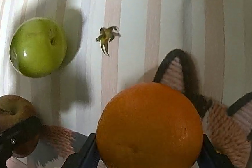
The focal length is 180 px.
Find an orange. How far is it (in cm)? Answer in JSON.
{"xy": [150, 134], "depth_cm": 8.6}
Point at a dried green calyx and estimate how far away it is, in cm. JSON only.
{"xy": [106, 37], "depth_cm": 14.2}
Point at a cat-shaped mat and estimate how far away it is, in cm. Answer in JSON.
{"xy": [224, 129], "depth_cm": 12.0}
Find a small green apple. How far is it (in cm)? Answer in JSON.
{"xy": [38, 47], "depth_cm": 11.7}
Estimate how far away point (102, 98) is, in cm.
14.9
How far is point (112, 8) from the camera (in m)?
0.139
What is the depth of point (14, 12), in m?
0.187
